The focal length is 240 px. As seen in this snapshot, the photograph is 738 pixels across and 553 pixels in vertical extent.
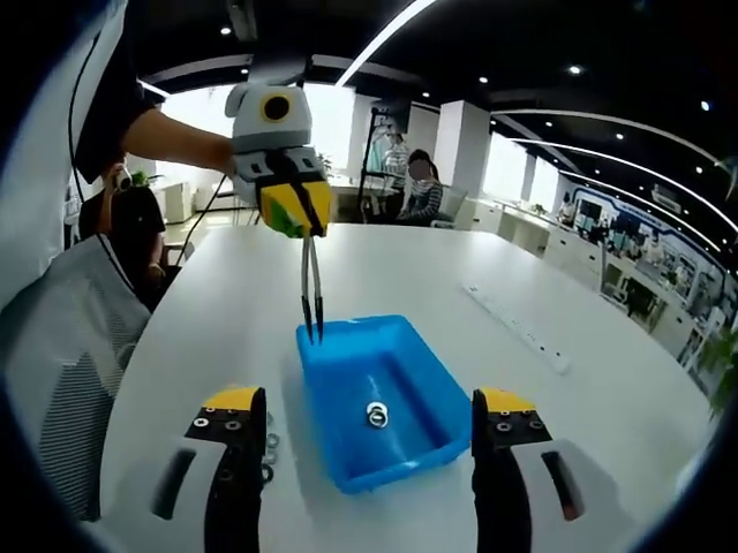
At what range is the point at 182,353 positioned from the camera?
0.225 metres

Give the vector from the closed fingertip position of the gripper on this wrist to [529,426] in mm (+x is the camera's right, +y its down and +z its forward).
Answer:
(77, 12, -37)

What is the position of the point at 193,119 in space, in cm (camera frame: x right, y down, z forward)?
(-298.1, -273.9, 254.0)

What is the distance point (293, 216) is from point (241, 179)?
72mm

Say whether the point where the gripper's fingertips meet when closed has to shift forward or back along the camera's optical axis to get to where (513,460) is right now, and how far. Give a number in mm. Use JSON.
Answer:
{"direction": "back", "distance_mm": 57}

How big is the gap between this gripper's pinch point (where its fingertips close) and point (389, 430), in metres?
0.101

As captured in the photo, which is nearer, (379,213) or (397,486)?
(397,486)

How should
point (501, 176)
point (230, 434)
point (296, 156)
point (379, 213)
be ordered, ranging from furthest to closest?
point (501, 176) → point (379, 213) → point (296, 156) → point (230, 434)

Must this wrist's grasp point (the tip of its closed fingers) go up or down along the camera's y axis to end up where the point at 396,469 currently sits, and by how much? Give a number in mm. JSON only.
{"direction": "down", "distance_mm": 54}

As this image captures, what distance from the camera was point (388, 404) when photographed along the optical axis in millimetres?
221

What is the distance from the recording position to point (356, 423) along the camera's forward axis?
0.197 m

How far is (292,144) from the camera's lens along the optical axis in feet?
0.650

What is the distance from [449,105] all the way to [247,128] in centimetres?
476.7

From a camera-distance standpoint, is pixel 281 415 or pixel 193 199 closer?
pixel 281 415

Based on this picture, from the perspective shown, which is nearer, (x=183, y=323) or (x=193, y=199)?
(x=183, y=323)

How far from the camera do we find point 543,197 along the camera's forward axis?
4610 mm

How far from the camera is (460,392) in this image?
0.593 ft

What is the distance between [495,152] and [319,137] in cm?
339.9

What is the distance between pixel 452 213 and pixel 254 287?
214.7cm

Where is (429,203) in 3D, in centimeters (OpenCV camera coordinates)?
(53.1, -72.1, 209.3)

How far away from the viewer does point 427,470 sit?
0.517ft

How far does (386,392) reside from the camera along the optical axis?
0.772 ft

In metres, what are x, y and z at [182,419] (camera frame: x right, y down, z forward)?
(-0.180, 0.132, 0.152)

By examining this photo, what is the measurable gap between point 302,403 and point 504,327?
1.105 feet

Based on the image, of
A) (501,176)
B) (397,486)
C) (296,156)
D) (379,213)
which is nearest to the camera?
(397,486)

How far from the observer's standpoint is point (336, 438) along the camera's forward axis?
0.180m

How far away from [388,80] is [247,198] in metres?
4.505
